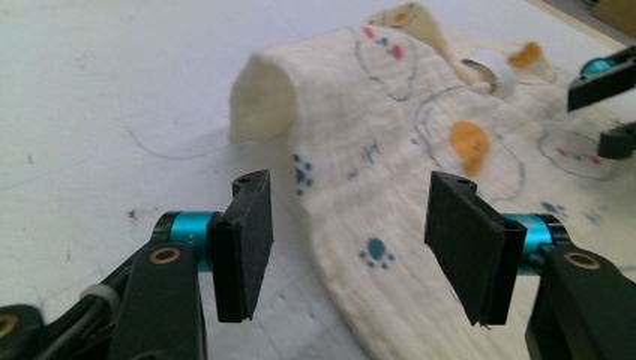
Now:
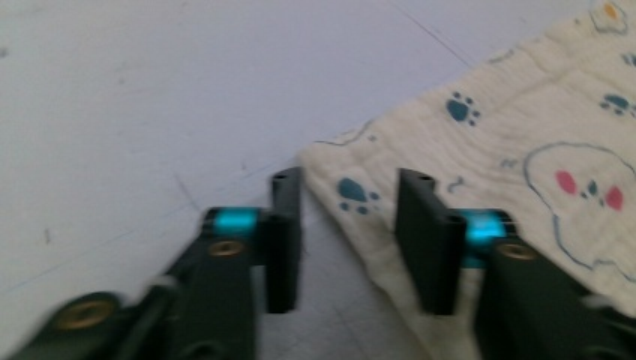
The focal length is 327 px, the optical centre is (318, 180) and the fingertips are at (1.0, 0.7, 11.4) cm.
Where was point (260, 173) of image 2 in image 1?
[187, 127]
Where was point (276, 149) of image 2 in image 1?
[199, 113]
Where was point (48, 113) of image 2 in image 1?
[23, 85]
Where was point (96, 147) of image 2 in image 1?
[64, 108]
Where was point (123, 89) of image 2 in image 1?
[84, 72]
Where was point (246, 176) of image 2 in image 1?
[177, 128]
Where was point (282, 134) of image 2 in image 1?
[204, 104]
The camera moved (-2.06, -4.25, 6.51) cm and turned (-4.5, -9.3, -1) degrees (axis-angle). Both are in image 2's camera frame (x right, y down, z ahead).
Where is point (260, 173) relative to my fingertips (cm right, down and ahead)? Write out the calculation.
In image 1: (187, 127)
Lens distortion: small
Corrected for the turn = (187, 127) rotated by (4.5, 9.3, 1) degrees = (245, 102)
Disparity in y = 102 - 173 = -71 px
Pixels from centre = 102 - 180 = -78 px
Depth = (focal length × move down - pixels from centre × move ahead) / disparity = (327 × (-4.25) - (-78) × 6.51) / (-71) = (-1389.75 - (-507.78)) / (-71) = -881.97 / (-71) = 12.4 cm
Right of the camera = (x - centre x) × depth / focal length = (260 - 318) × 12.4 / 327 = -2.2 cm
Down from the camera = (y - centre y) × depth / focal length = (173 - 180) × 12.4 / 327 = -0.3 cm
Offset = (right, down, depth) - fingertips = (-2.2, -0.3, 12.4) - (1.0, 0.7, 11.4) = (-3.2, -1.0, 1.0) cm
Would closing now pinch that exact spot? maybe
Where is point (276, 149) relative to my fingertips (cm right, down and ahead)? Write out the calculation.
In image 1: (199, 113)
Lens distortion: small
Corrected for the turn = (199, 113) rotated by (4.5, 9.3, 1) degrees = (256, 88)
Disparity in y = 88 - 149 = -61 px
Pixels from centre = 88 - 180 = -92 px
Depth = (focal length × move down - pixels from centre × move ahead) / disparity = (327 × (-4.25) - (-92) × 6.51) / (-61) = (-1389.75 - (-598.92)) / (-61) = -790.83 / (-61) = 13.0 cm
Right of the camera = (x - centre x) × depth / focal length = (276 - 318) × 13.0 / 327 = -1.7 cm
Down from the camera = (y - centre y) × depth / focal length = (149 - 180) × 13.0 / 327 = -1.2 cm
Offset = (right, down, depth) - fingertips = (-1.7, -1.2, 13.0) - (1.0, 0.7, 11.4) = (-2.7, -1.9, 1.6) cm
Would closing now pinch that exact spot? no
